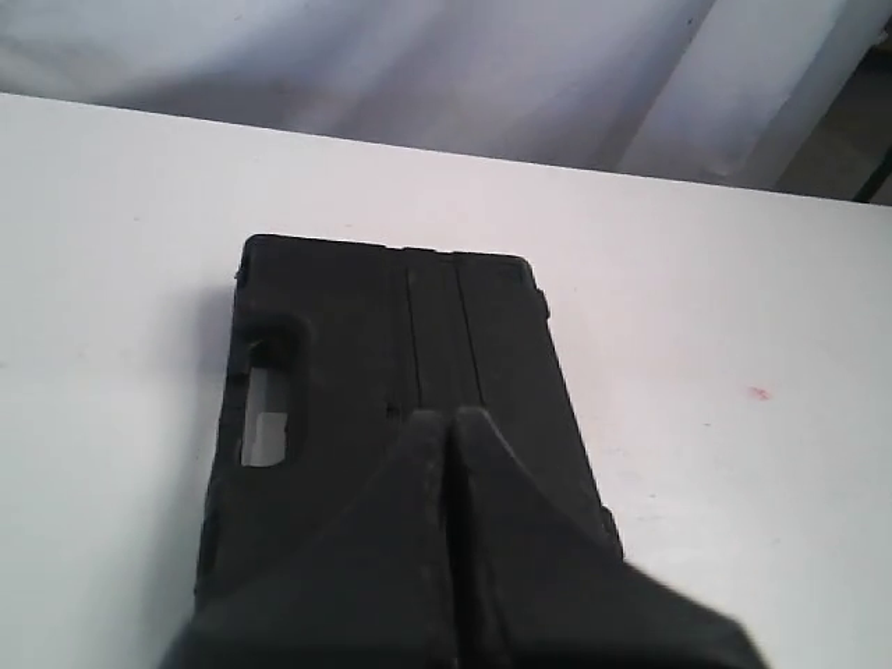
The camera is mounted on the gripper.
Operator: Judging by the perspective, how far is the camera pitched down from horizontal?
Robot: 47 degrees
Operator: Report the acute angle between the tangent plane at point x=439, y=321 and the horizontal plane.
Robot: 1 degree
